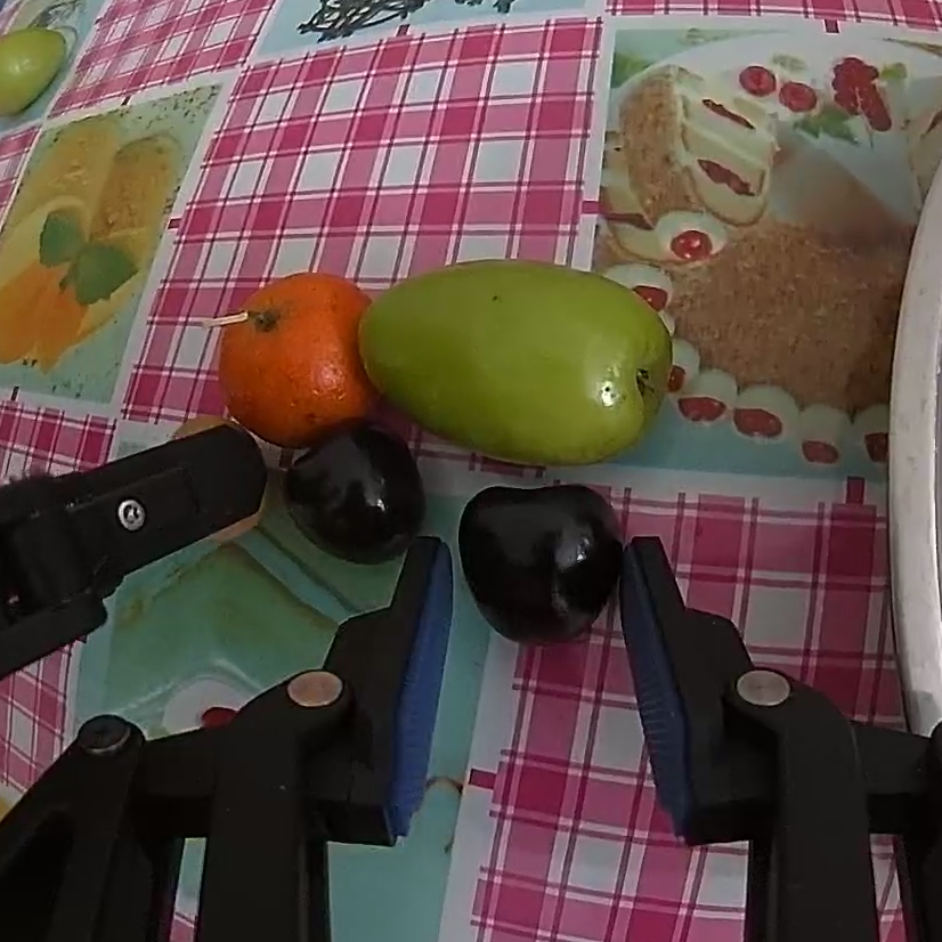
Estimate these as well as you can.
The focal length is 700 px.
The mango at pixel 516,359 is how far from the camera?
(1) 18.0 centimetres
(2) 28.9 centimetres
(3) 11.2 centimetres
3
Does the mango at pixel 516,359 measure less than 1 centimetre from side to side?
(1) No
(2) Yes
1
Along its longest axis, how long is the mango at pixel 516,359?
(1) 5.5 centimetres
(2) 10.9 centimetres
1
